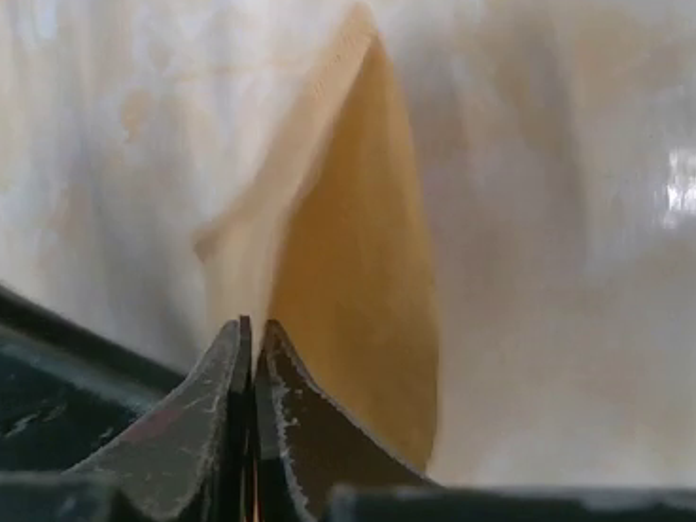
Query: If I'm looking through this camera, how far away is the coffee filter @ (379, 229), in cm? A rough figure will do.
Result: About 16 centimetres
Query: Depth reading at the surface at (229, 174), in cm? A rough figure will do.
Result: About 20 centimetres
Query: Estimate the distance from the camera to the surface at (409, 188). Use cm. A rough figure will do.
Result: About 17 centimetres
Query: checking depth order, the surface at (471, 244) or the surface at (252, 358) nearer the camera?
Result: The surface at (252, 358)
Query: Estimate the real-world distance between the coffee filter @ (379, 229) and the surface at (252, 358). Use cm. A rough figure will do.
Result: About 5 centimetres
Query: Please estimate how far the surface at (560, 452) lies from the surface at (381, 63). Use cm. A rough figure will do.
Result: About 9 centimetres
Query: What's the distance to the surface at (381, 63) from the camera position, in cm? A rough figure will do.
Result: About 17 centimetres
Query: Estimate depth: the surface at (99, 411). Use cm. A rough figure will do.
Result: About 17 centimetres
